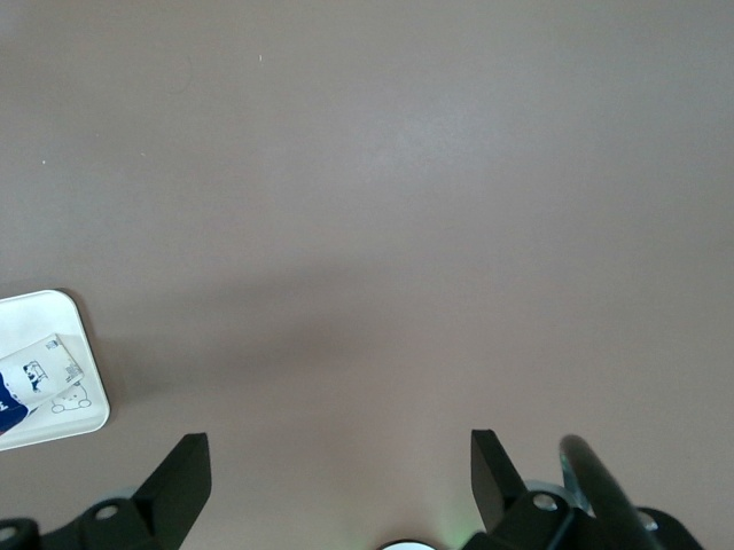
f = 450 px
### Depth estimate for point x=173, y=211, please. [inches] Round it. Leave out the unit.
24

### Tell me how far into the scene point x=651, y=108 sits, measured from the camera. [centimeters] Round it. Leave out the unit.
60

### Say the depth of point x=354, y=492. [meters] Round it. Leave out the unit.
0.70

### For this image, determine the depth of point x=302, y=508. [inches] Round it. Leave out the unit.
28

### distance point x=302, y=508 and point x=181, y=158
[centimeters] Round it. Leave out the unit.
56

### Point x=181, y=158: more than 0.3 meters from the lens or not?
Yep.

